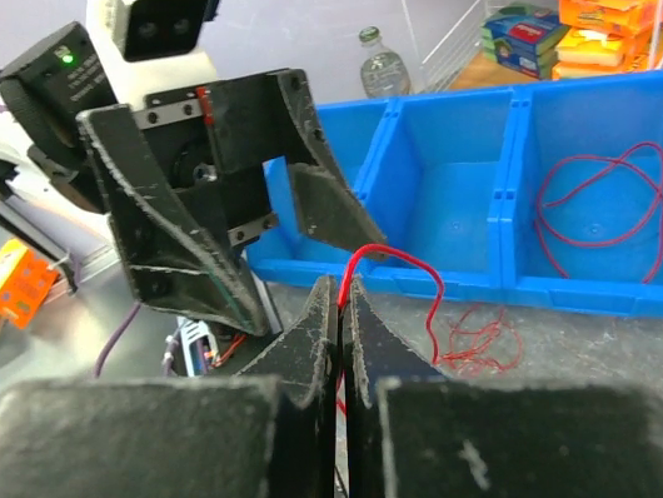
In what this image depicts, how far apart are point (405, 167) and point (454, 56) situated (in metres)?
0.255

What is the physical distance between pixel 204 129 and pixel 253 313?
11.6 centimetres

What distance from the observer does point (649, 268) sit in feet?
1.525

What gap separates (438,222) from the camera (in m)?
0.604

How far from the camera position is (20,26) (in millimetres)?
604

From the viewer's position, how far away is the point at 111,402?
0.112 feet

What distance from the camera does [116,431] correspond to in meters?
0.033

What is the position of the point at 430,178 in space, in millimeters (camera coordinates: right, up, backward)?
(135, 96, -654)

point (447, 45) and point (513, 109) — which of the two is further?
point (447, 45)

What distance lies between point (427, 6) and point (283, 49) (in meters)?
0.252

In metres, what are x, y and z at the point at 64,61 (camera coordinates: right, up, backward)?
(-0.148, 0.104, -0.270)

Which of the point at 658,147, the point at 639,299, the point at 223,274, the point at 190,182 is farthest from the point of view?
the point at 658,147

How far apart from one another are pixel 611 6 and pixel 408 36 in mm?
359

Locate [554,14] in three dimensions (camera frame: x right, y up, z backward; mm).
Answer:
(310, 326, -652)

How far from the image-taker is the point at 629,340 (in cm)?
43.7

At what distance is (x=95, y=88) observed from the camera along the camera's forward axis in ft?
0.924

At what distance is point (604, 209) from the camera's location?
1.711 feet

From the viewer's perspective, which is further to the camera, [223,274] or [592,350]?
[592,350]

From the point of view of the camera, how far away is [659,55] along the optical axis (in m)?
0.532

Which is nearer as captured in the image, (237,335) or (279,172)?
(237,335)

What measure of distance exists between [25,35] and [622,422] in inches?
29.92

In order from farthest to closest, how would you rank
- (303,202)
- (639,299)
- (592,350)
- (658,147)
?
1. (658,147)
2. (592,350)
3. (639,299)
4. (303,202)

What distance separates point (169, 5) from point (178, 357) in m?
0.494
